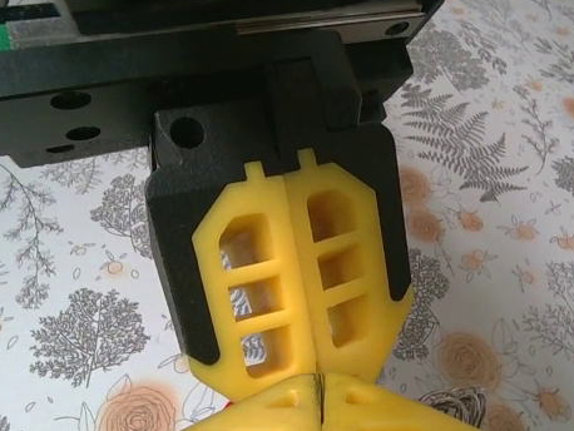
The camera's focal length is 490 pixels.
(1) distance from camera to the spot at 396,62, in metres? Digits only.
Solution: 0.132
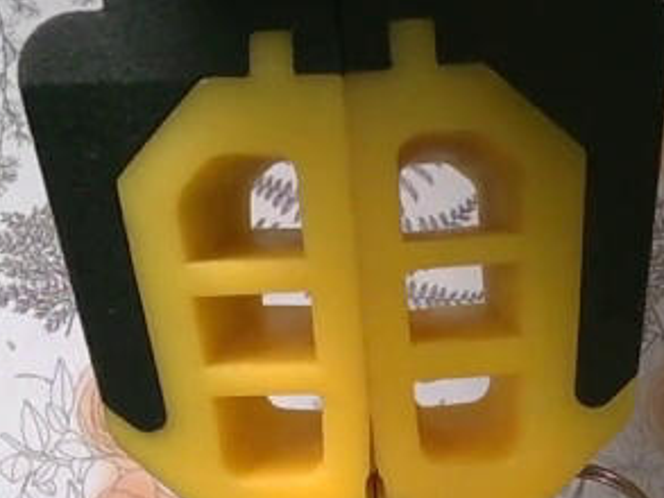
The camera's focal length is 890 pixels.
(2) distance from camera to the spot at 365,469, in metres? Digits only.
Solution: 0.086
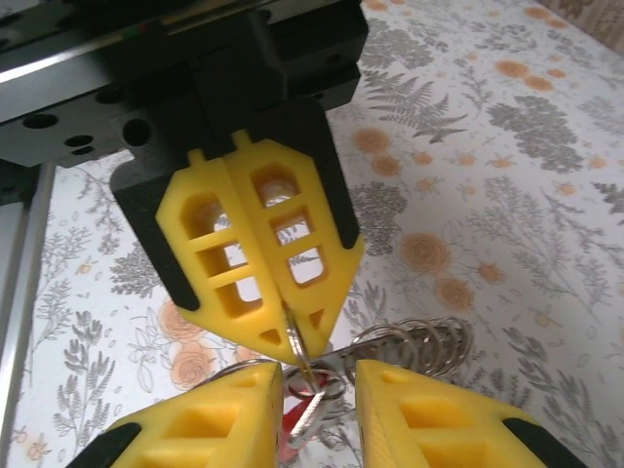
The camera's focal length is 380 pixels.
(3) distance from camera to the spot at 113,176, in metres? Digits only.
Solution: 0.085
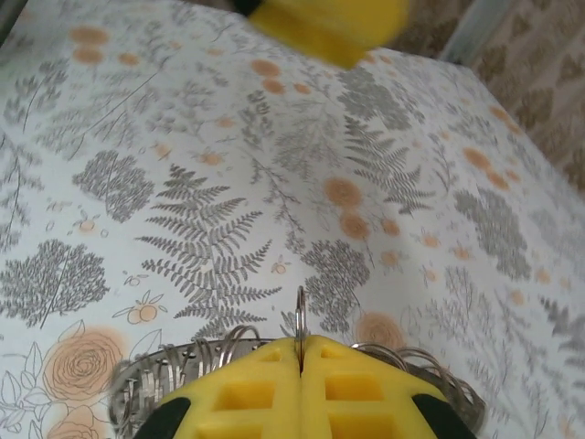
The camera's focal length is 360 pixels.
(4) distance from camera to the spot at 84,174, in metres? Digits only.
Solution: 0.279
